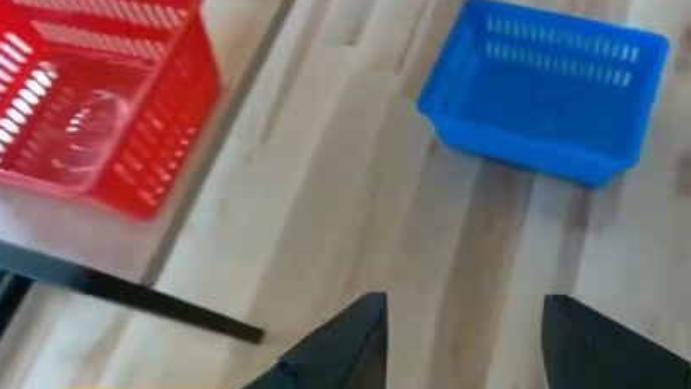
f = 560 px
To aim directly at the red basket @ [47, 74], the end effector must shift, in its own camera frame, up.
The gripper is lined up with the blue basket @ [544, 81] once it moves 8.8 cm right and 1.0 cm up.
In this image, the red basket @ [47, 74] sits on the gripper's left.
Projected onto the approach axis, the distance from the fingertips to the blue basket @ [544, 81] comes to 37.7 cm.
